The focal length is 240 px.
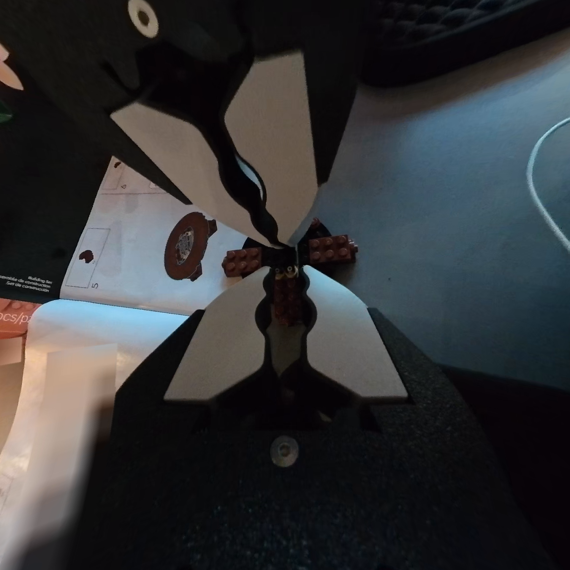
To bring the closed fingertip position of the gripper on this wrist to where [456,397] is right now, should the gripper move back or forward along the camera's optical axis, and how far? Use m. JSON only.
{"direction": "back", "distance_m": 0.081}

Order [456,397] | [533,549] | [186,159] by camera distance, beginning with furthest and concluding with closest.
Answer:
[186,159]
[456,397]
[533,549]

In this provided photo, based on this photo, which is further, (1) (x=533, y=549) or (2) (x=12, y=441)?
(2) (x=12, y=441)

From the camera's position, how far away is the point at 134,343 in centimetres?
16.5

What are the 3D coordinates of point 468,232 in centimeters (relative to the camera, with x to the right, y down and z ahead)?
(10.7, -3.0, 13.9)

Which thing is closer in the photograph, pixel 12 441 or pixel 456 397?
pixel 456 397

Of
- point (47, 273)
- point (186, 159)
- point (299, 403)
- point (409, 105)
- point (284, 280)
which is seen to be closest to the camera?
point (186, 159)

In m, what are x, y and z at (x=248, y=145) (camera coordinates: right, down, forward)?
(-0.012, -0.046, 0.079)

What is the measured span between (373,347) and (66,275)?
0.834ft

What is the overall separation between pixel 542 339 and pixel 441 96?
6.52 inches

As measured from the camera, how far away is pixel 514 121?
149 mm

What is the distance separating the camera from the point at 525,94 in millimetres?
151

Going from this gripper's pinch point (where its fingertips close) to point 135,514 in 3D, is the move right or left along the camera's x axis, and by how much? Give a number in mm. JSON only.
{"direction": "left", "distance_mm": 26}

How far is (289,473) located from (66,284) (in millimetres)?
247

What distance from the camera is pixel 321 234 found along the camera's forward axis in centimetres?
15.5

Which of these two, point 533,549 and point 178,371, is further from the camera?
point 178,371

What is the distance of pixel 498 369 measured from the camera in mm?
119

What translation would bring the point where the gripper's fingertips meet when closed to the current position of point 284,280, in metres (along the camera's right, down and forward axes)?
(0.000, 0.006, 0.005)

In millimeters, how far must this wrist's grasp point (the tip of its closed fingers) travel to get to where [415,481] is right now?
112

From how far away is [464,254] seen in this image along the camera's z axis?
0.136 metres

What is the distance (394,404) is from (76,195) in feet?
0.917

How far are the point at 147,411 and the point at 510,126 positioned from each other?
23.5 cm

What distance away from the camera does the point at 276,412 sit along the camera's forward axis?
0.433ft

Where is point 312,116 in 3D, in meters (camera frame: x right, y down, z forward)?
(0.008, -0.049, 0.070)

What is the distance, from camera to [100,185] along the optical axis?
0.748 feet

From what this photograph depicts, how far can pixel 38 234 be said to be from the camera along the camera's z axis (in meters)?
0.187

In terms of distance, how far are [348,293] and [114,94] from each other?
10.2 centimetres
